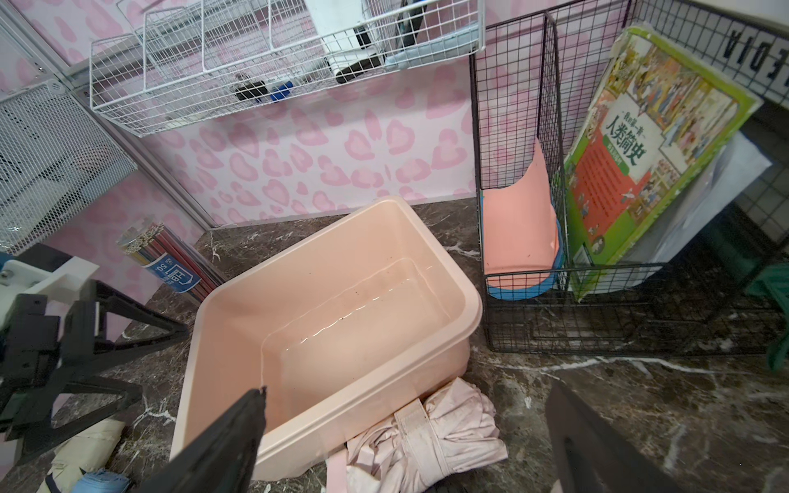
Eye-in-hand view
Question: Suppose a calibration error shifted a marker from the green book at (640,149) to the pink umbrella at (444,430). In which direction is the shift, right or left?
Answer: left

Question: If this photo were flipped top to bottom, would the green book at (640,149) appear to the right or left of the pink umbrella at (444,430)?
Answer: right

